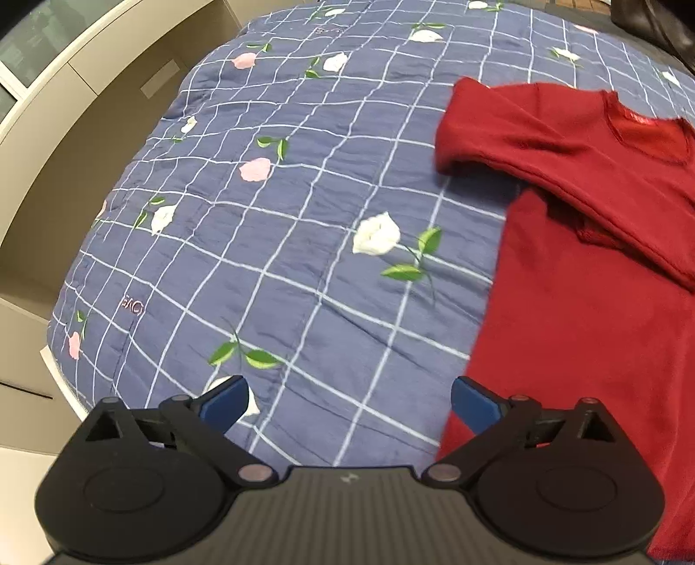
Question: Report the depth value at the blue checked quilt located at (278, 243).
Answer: Approximately 318 millimetres.

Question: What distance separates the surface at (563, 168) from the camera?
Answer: Approximately 243 millimetres.

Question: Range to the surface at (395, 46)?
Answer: Approximately 402 millimetres.

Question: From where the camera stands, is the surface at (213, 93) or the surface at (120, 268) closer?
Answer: The surface at (120, 268).

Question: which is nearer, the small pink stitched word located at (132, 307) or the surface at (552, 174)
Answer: The surface at (552, 174).

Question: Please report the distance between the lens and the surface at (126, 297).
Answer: Approximately 354 millimetres.

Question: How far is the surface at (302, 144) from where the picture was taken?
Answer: Approximately 369 millimetres.

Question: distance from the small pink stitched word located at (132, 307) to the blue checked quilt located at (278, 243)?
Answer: Approximately 216 millimetres.

